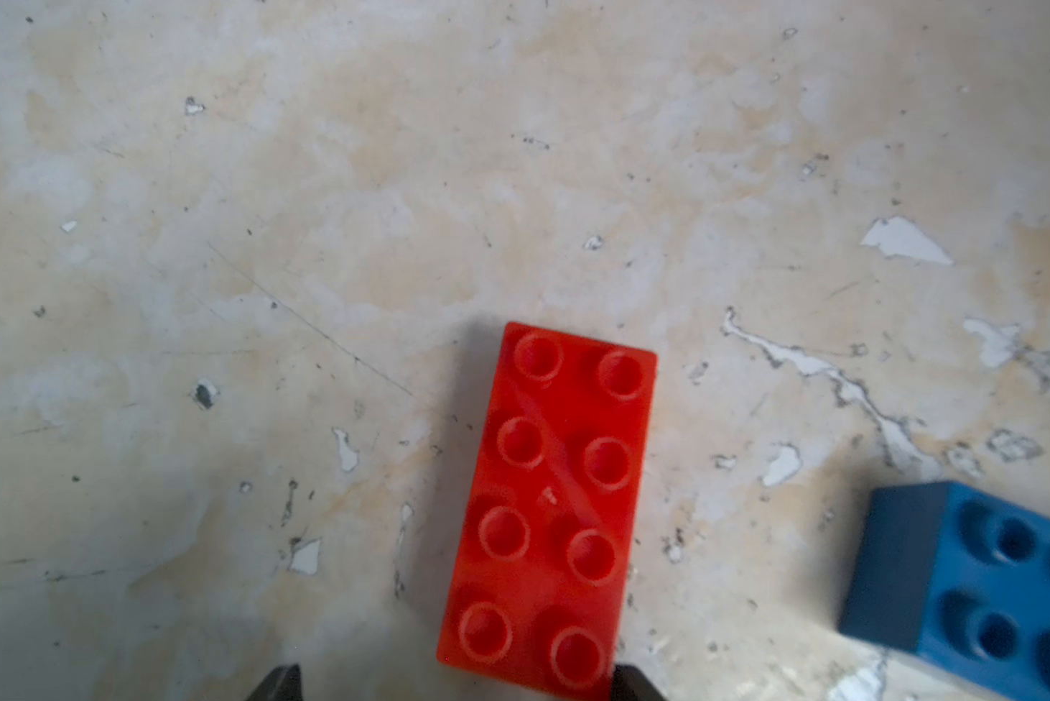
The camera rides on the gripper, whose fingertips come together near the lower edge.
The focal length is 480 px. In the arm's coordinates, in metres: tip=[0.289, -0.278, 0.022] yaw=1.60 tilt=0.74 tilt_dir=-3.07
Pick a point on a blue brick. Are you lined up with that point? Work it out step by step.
Blue brick: at (995, 562)
Where the gripper would land if lowered vertically: (464, 678)
Offset right in the picture ≈ 0.094 m
Offset up in the picture ≈ 0.022 m
Picture right, in the arm's axes = (cos(yaw), sin(yaw)) = (cos(1.60), sin(1.60)) = (-0.029, 1.000)
Picture up, in the arm's axes = (-sin(yaw), cos(yaw)) = (-1.000, -0.029)
Move = offset right · picture right + offset up · picture up = 0.094 · (-0.029, 1.000) + 0.022 · (-1.000, -0.029) = (-0.025, 0.093) m
New position = tip + move = (0.289, -0.278) + (-0.025, 0.093) = (0.264, -0.185) m
Distance to move = √((-0.025)² + 0.093²) = 0.096 m
Lined up (within 0.02 m)? 0.096 ≥ 0.02, so no
